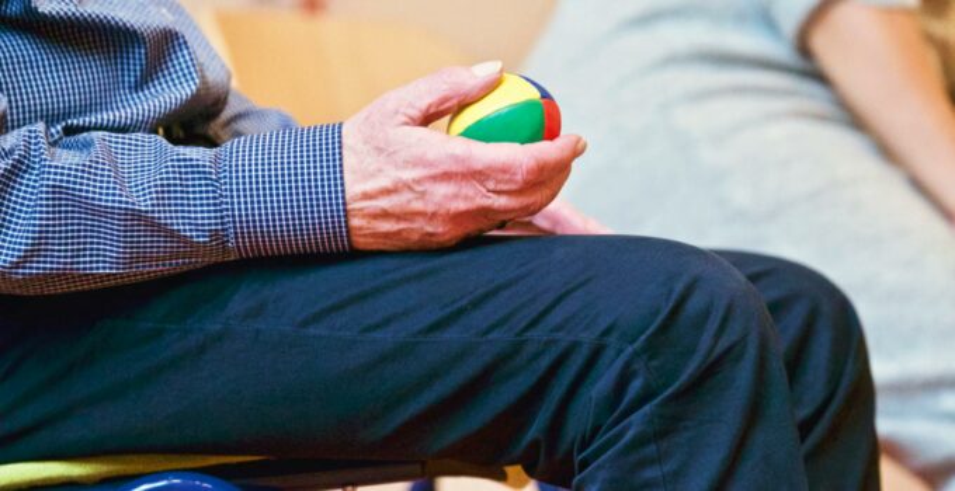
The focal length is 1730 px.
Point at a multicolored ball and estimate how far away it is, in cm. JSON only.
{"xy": [510, 114], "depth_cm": 103.8}
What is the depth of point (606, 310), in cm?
98.8
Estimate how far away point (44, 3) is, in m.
1.04
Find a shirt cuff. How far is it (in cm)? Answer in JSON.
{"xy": [285, 192], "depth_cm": 101.7}
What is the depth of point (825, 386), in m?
1.15
